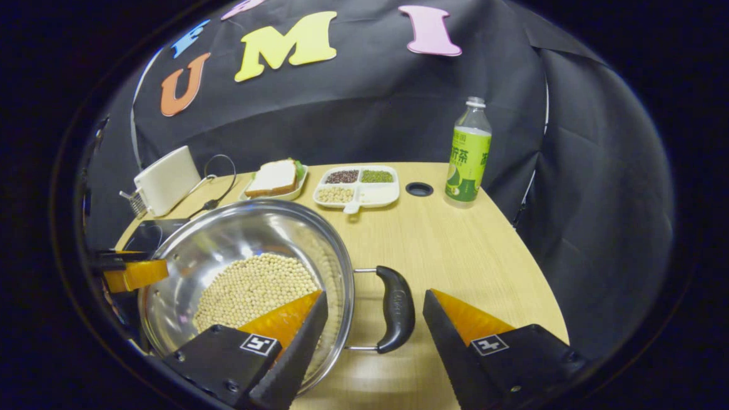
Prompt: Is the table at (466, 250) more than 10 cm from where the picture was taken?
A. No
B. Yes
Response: B

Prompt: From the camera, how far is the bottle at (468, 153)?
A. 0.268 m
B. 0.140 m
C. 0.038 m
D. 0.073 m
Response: A

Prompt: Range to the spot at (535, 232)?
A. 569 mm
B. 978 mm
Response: A

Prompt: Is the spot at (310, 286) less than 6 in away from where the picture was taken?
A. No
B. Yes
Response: A

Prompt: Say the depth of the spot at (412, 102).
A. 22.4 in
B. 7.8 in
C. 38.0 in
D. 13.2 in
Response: A

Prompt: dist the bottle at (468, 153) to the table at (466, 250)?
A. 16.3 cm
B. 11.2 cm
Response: A

